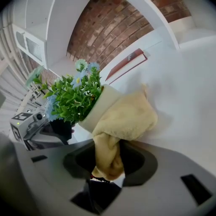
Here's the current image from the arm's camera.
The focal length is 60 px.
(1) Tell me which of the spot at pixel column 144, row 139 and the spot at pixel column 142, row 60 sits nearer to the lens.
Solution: the spot at pixel column 144, row 139
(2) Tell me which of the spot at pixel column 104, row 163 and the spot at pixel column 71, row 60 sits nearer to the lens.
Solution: the spot at pixel column 104, row 163
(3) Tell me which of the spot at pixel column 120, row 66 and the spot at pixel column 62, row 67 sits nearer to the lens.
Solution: the spot at pixel column 120, row 66
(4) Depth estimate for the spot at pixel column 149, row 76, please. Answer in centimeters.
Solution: 16 cm
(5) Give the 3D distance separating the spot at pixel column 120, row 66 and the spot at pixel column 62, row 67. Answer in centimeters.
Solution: 58 cm
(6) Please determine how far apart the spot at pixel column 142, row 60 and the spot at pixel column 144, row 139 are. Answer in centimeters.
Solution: 31 cm
